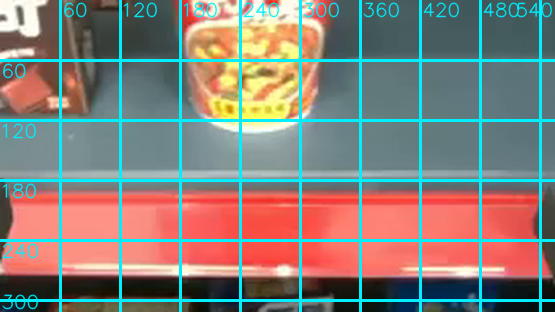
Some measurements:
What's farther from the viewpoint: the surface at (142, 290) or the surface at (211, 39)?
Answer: the surface at (142, 290)
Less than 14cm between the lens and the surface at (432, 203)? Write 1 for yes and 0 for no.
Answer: 0
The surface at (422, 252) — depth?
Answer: 33cm
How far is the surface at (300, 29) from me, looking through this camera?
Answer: 32cm
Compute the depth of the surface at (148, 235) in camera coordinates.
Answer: 31cm
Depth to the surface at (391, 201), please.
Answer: 32cm
